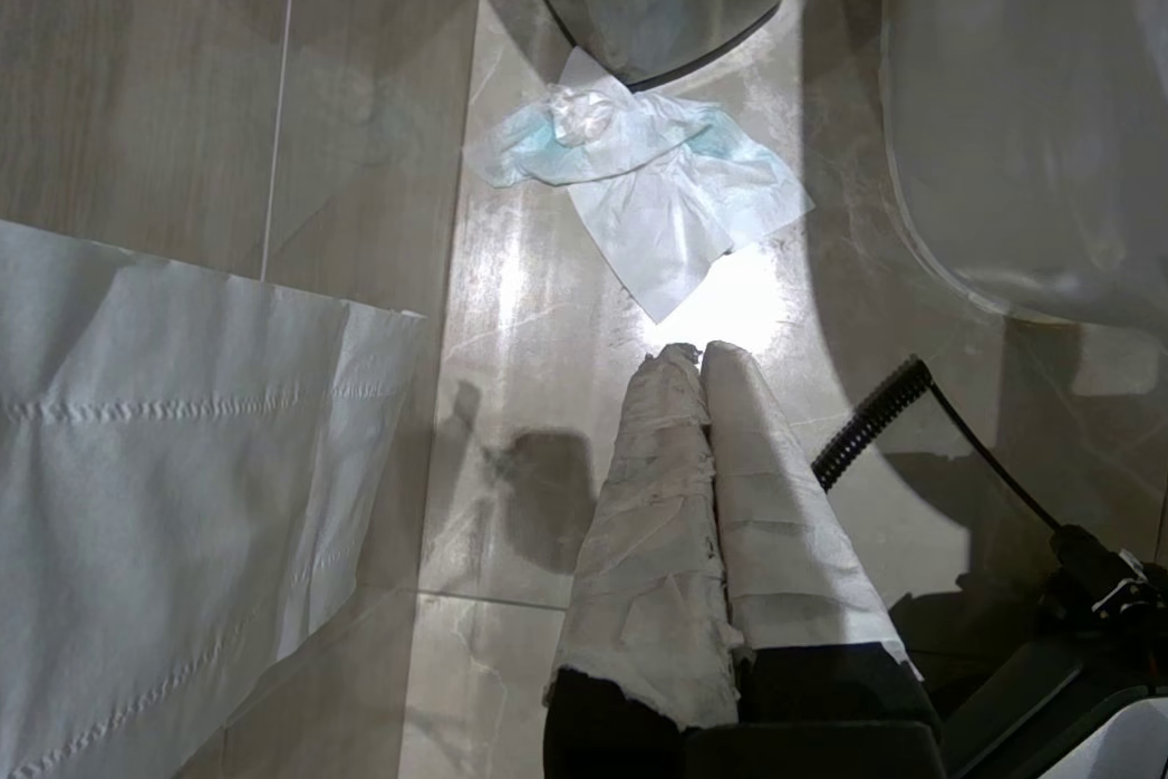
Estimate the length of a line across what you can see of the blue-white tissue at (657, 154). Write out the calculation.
Physical span ≈ 13.8 cm
Endpoints: (591, 235), (701, 103)
Span in pixels = sqrt((701 - 591)^2 + (235 - 103)^2) = 172 px
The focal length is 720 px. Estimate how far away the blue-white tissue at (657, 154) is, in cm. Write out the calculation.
Depth = focal length * physical span / span in pixels = 720 * 13.8 / 172 = 57.8 cm
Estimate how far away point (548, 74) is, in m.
0.584
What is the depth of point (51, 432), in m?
0.097
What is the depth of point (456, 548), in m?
0.596
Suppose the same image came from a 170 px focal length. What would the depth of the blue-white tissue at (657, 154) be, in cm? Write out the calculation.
Depth = focal length * physical span / span in pixels = 170 * 13.8 / 172 = 13.6 cm
